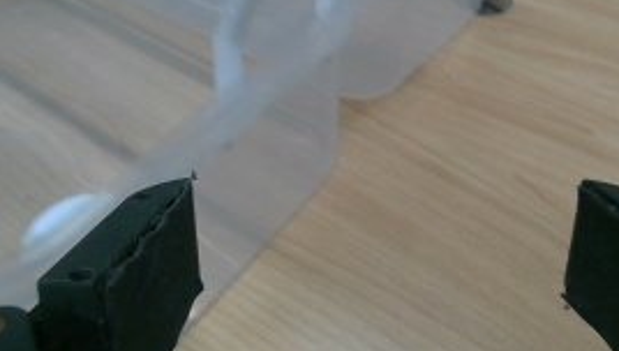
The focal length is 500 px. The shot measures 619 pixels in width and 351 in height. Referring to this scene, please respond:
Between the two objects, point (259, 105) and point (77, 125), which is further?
point (77, 125)

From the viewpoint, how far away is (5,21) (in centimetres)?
37.4

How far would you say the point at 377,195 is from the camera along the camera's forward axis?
0.864ft

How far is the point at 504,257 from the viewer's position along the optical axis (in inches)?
9.32

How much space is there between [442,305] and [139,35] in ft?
0.896

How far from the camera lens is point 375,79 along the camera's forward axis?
11.56 inches

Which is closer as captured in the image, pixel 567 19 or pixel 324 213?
pixel 324 213

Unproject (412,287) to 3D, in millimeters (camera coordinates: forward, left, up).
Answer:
(229, -47, -51)

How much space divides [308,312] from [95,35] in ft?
0.842

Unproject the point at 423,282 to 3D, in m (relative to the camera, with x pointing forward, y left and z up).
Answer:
(0.230, -0.053, -0.050)

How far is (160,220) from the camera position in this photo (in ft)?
0.272

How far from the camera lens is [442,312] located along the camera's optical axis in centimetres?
22.0

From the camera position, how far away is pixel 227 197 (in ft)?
0.714

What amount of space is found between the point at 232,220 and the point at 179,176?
75mm

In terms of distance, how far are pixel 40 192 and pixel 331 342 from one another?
172 mm

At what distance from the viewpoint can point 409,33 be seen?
29.7 centimetres

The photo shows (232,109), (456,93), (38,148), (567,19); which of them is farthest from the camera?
(567,19)

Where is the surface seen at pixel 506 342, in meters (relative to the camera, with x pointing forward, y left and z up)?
(0.211, -0.085, -0.072)

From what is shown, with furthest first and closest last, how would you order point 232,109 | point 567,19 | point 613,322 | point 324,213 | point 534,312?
1. point 567,19
2. point 324,213
3. point 534,312
4. point 232,109
5. point 613,322

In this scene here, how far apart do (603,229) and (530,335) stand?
14.9 cm

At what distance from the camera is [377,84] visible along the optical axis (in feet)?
0.980

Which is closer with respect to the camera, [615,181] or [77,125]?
[615,181]

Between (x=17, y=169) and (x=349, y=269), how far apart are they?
18.9 centimetres
